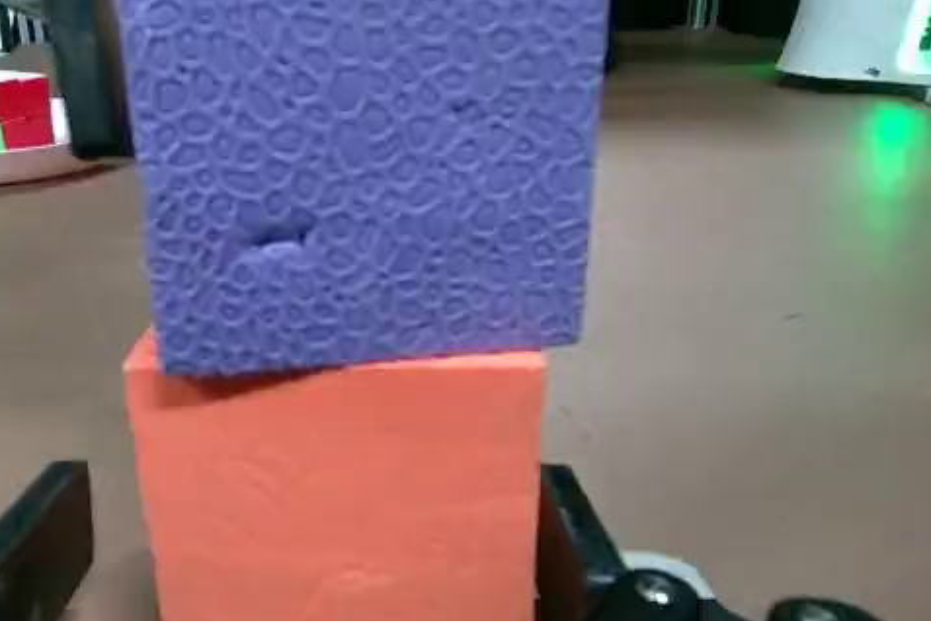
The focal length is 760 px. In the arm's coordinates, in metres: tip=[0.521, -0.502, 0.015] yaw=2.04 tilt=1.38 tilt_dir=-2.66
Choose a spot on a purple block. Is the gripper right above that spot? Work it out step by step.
Purple block: at (364, 73)
Where the gripper would land: (321, 542)
Gap right in the picture: about 0.013 m
Gap up in the picture: about -0.040 m (measured parallel to the ground, though from here the point appears above the landing spot)
Picture right, in the arm's axes = (cos(yaw), sin(yaw)) = (cos(2.04), sin(2.04)) = (-0.452, 0.892)
Picture up, in the arm's axes = (-sin(yaw), cos(yaw)) = (-0.892, -0.452)
Move = gap right * picture right + gap up * picture up = 0.013 * (-0.452, 0.892) + (-0.040) * (-0.892, -0.452) = (0.030, 0.030) m
New position = tip + move = (0.521, -0.502) + (0.030, 0.030) = (0.551, -0.472) m
Length of the move = sqrt(0.030^2 + 0.030^2) = 0.042 m
Lined up (within 0.02 m)? 0.042 >= 0.02, so no
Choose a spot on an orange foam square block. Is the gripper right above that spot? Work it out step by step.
Orange foam square block: at (342, 512)
Where the gripper would land: (321, 542)
Gap right in the picture: about 0.008 m
Gap up in the picture: about -0.042 m (measured parallel to the ground, though from here the point appears above the landing spot)
Picture right, in the arm's axes = (cos(yaw), sin(yaw)) = (cos(2.04), sin(2.04)) = (-0.452, 0.892)
Picture up, in the arm's axes = (-sin(yaw), cos(yaw)) = (-0.892, -0.452)
Move = gap right * picture right + gap up * picture up = 0.008 * (-0.452, 0.892) + (-0.042) * (-0.892, -0.452) = (0.034, 0.026) m
New position = tip + move = (0.521, -0.502) + (0.034, 0.026) = (0.555, -0.476) m
Length of the move = sqrt(0.034^2 + 0.026^2) = 0.043 m
Lined up (within 0.02 m)? 0.043 >= 0.02, so no
